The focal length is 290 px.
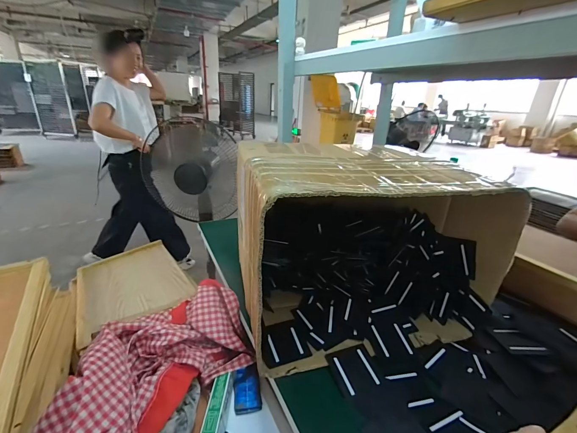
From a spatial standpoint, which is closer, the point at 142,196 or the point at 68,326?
the point at 68,326

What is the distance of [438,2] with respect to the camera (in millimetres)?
400

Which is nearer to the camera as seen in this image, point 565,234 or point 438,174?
point 438,174

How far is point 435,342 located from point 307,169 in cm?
41.9

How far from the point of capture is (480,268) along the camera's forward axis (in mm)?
562

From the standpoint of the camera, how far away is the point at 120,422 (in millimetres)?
394

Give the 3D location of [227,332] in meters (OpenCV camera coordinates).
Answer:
(-0.129, 0.247, 0.607)

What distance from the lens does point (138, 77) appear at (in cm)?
160.4

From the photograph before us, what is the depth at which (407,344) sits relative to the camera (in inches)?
21.31

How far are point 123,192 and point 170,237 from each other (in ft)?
1.45

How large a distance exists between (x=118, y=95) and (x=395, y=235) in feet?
5.22

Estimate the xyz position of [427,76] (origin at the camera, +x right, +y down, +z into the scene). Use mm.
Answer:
(501, -504, 1030)

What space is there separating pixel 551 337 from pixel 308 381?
528 mm

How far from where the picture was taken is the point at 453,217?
0.63 m

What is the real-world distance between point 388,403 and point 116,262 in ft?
3.41

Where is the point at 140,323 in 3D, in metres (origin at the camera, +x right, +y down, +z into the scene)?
(-0.292, 0.209, 0.561)

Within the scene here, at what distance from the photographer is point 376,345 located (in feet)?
1.75

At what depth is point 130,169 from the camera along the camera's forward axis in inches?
69.10

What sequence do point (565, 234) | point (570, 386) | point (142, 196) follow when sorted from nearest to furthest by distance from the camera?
point (570, 386) < point (565, 234) < point (142, 196)

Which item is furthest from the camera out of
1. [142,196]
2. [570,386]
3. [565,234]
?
[142,196]

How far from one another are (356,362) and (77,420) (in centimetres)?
41.4

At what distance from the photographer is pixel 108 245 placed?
199.4 centimetres
